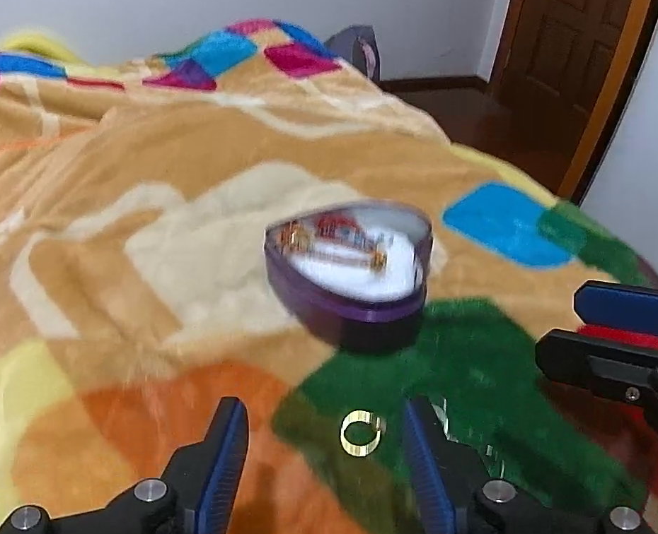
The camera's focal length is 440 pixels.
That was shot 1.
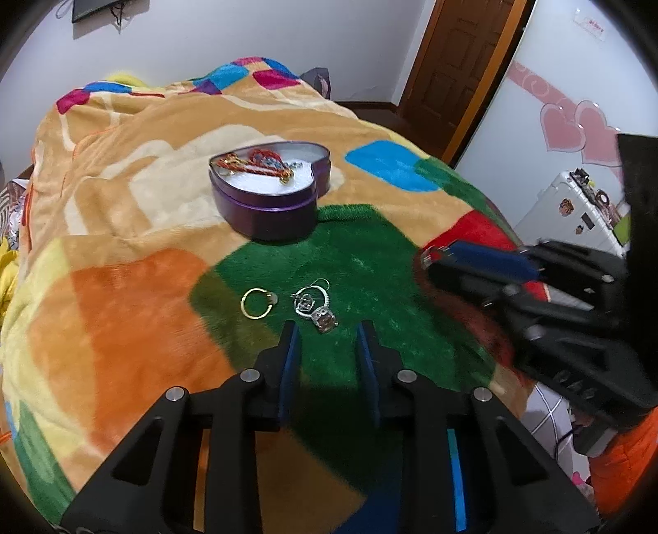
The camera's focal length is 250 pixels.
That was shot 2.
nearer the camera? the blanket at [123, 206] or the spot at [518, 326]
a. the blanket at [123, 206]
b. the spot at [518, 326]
b
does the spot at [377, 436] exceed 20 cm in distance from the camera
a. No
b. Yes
a
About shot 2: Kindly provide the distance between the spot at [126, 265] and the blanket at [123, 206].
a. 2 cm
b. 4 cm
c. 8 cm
c
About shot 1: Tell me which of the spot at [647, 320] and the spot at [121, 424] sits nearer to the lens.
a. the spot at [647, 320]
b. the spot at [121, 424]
a
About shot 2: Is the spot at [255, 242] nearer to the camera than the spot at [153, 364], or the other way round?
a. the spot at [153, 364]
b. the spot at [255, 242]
a
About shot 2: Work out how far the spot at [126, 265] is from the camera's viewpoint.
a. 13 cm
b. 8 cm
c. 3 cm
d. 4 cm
a
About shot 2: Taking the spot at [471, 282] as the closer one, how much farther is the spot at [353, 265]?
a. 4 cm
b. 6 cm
b
